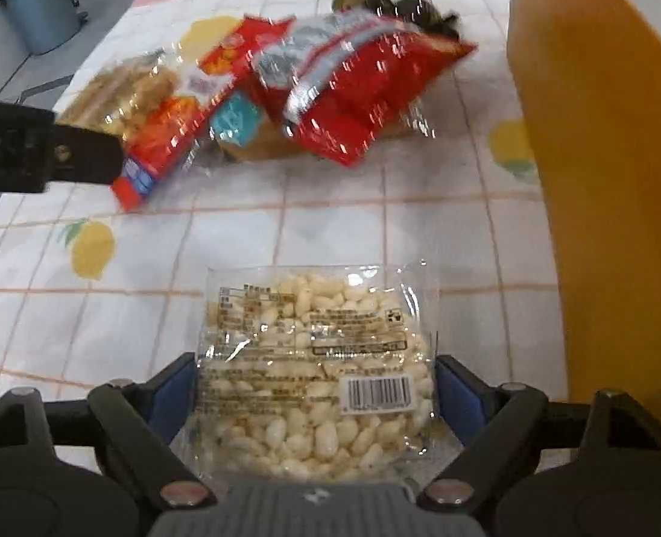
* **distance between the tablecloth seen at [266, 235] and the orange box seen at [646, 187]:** 16 cm
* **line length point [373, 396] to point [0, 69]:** 190 cm
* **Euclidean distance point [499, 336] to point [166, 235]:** 16 cm
